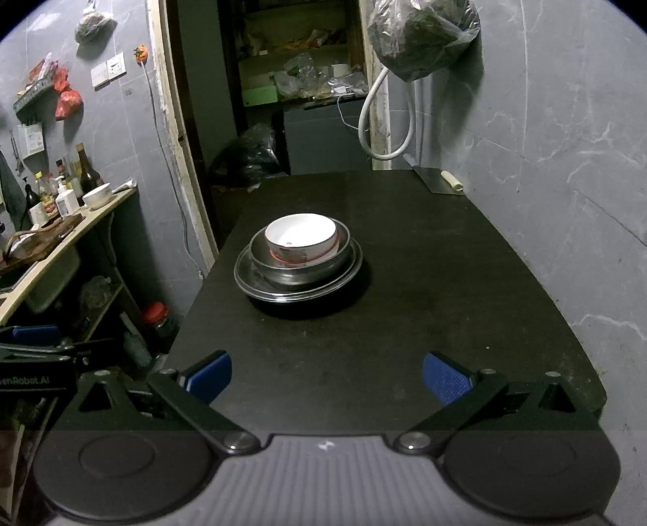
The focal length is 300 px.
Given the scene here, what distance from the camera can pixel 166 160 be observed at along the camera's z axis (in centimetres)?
95.1

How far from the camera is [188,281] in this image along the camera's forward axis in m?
1.286

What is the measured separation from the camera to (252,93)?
1.769 meters

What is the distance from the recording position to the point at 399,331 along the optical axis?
31.2 centimetres

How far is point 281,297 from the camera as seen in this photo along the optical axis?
32.6 centimetres

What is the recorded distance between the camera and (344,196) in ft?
2.031

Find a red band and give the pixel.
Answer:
[303, 262]

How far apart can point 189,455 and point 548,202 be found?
45.4 centimetres

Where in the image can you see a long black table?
(425, 291)

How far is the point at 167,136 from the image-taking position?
89.9 centimetres

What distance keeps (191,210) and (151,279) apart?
44.4 centimetres

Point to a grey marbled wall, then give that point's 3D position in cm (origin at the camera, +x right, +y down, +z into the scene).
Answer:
(557, 141), at (29.9, -18.0, 27.0)

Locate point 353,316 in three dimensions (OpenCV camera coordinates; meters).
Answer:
(0.030, 0.041, 0.336)

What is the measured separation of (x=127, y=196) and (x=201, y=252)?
40.6 cm

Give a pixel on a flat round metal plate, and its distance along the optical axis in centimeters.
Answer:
[265, 289], 34.1 centimeters

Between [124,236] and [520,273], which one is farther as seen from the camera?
[124,236]

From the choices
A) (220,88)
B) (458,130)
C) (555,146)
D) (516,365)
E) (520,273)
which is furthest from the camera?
(220,88)

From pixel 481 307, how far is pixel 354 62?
211.8cm

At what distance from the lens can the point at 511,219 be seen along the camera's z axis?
1.412 ft

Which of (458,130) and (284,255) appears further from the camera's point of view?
(458,130)

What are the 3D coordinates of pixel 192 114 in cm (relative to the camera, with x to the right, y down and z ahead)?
(-54.0, -66.5, 97.9)
